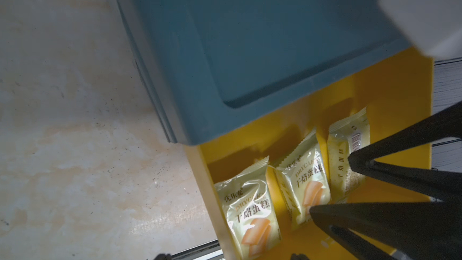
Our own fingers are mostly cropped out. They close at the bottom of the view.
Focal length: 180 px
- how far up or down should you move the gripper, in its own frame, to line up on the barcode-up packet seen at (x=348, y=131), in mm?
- The up/down offset of the barcode-up packet seen at (x=348, y=131) from the tool axis, in the tool frame, is 32 mm up.
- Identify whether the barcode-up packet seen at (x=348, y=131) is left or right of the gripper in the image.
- Should be right.
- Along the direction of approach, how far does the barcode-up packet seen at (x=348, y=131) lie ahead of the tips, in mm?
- Approximately 97 mm.
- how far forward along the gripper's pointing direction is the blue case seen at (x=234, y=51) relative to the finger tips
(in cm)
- The blue case seen at (x=234, y=51) is 1.3 cm ahead.
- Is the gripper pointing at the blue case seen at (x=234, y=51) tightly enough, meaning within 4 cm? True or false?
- False
